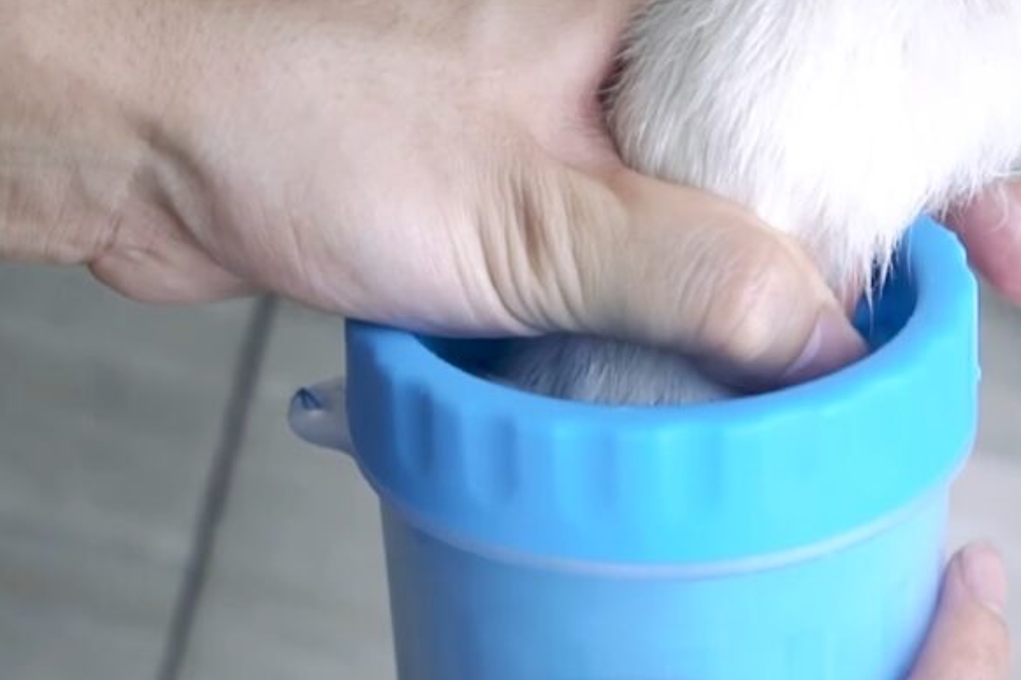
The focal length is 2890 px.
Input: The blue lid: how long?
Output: 3.7 inches.
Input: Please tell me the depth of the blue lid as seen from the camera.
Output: 17.0 inches.
